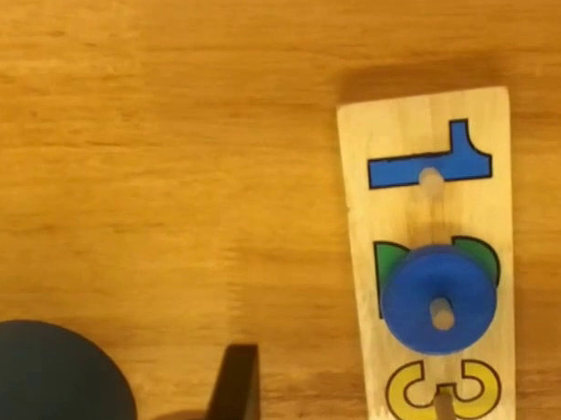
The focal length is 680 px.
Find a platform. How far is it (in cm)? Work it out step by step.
Pixel: (395, 125)
Endpoints: (358, 315), (513, 301)
Apparent size = √((513 − 358)² + (315 − 301)²) = 156 px
Real size ≈ 5.5 cm
Distance = focal length × real size / apparent size = 680 × 5.5 / 156 = 24.0 cm
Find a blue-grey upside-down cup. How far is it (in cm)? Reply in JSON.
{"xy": [8, 401], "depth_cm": 21.9}
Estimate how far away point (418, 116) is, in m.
0.216
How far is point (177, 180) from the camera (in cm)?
23.2
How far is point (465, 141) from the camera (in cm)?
21.8
